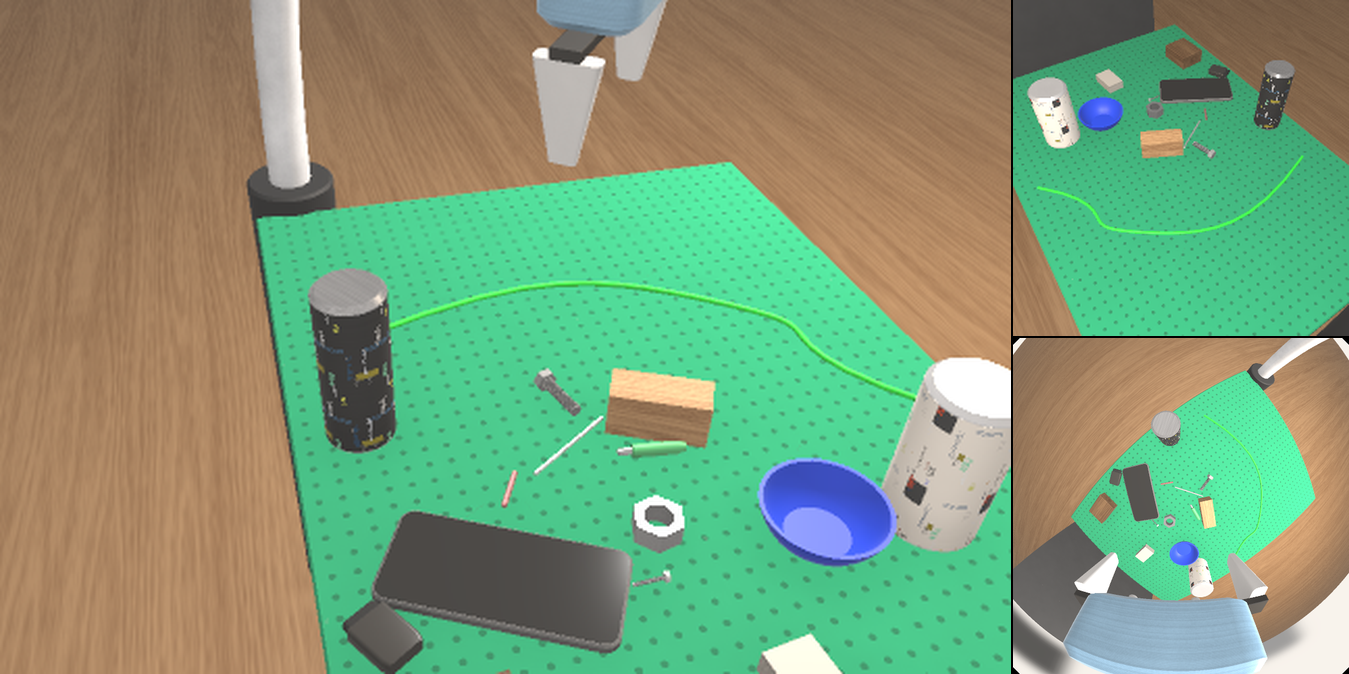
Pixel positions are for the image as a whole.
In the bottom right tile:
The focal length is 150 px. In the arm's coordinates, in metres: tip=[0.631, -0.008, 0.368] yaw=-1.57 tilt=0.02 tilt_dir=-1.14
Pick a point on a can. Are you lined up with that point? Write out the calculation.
Can: pixel (1166, 428)
Where the gripper would land: (1176, 494)
Gap right in the picture ≈ -0.012 m
Gap up in the picture ≈ 0.151 m
Picture right, in the arm's axes = (cos(yaw), sin(yaw)) = (cos(-1.57), sin(-1.57)) = (0.001, -1.000)
Picture up, in the arm's axes = (-sin(yaw), cos(yaw)) = (1.000, 0.001)
Move = gap right · picture right + gap up · picture up = -0.012 · (0.001, -1.000) + 0.151 · (1.000, 0.001) = (0.151, 0.012) m
Target = tip + move = (0.631, -0.008) + (0.151, 0.012) = (0.782, 0.004) m
Distance to move = √(0.151² + 0.012²) = 0.151 m
Lined up (within 0.02 m)? 0.151 ≥ 0.02, so no
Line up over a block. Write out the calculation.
Block: pixel (1207, 512)
Where the gripper would land: (1176, 494)
Gap right in the picture ≈ 0.080 m
Gap up in the picture ≈ -0.038 m
Picture right, in the arm's axes = (cos(yaw), sin(yaw)) = (cos(-1.57), sin(-1.57)) = (0.001, -1.000)
Picture up, in the arm's axes = (-sin(yaw), cos(yaw)) = (1.000, 0.001)
Move = gap right · picture right + gap up · picture up = 0.080 · (0.001, -1.000) + (-0.038) · (1.000, 0.001) = (-0.038, -0.080) m
Target = tip + move = (0.631, -0.008) + (-0.038, -0.080) = (0.593, -0.088) m
Distance to move = √((-0.038)² + (-0.080)²) = 0.089 m
Lined up before the move (within 0.02 m)? 0.089 ≥ 0.02, so no
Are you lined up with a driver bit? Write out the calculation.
Driver bit: pixel (1188, 491)
Where the gripper would land: (1176, 494)
Gap right in the picture ≈ 0.035 m
Gap up in the picture ≈ 0.009 m
Picture right, in the arm's axes = (cos(yaw), sin(yaw)) = (cos(-1.57), sin(-1.57)) = (0.001, -1.000)
Picture up, in the arm's axes = (-sin(yaw), cos(yaw)) = (1.000, 0.001)
Move = gap right · picture right + gap up · picture up = 0.035 · (0.001, -1.000) + 0.009 · (1.000, 0.001) = (0.009, -0.035) m
Target = tip + move = (0.631, -0.008) + (0.009, -0.035) = (0.640, -0.043) m
Distance to move = √(0.009² + (-0.035)²) = 0.036 m
Lined up (within 0.02 m)? 0.036 ≥ 0.02, so no
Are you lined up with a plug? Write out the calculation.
Plug: pixel (1195, 512)
Where the gripper would land: (1176, 494)
Gap right in the picture ≈ 0.051 m
Gap up in the picture ≈ -0.049 m
Picture right, in the arm's axes = (cos(yaw), sin(yaw)) = (cos(-1.57), sin(-1.57)) = (0.001, -1.000)
Picture up, in the arm's axes = (-sin(yaw), cos(yaw)) = (1.000, 0.001)
Move = gap right · picture right + gap up · picture up = 0.051 · (0.001, -1.000) + (-0.049) · (1.000, 0.001) = (-0.049, -0.051) m
Target = tip + move = (0.631, -0.008) + (-0.049, -0.051) = (0.582, -0.059) m
Distance to move = √((-0.049)² + (-0.051)²) = 0.071 m
Lined up (within 0.02 m)? 0.071 ≥ 0.02, so no
